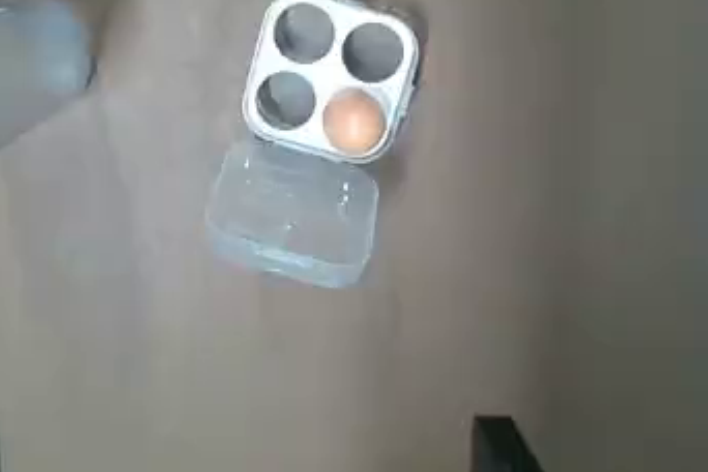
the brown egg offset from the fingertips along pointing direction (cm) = 36.9
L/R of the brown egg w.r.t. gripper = right
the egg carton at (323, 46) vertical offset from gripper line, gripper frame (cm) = up 8.2
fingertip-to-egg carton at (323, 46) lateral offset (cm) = right 2.9
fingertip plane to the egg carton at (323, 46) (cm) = 39.6
